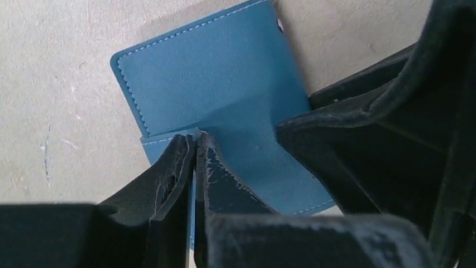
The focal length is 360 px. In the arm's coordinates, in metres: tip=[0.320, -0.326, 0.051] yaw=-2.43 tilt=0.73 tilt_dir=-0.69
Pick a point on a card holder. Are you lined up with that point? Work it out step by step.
Card holder: at (215, 70)
Spot straight below the gripper: (210, 123)
Error right in the image ≈ 0.005 m
Error up in the image ≈ 0.027 m
Image right, in the arm's axes = (cos(yaw), sin(yaw)) = (cos(-2.43), sin(-2.43)) = (-0.757, -0.653)
Image up, in the arm's axes = (-sin(yaw), cos(yaw)) = (0.653, -0.757)
Move = error right × image right + error up × image up = 0.005 × (-0.757, -0.653) + 0.027 × (0.653, -0.757) = (0.014, -0.024) m
Goal = tip + move = (0.320, -0.326) + (0.014, -0.024) = (0.334, -0.350) m
Distance to move = √(0.014² + (-0.024)²) = 0.028 m
Lined up (within 0.02 m)? 0.028 ≥ 0.02, so no
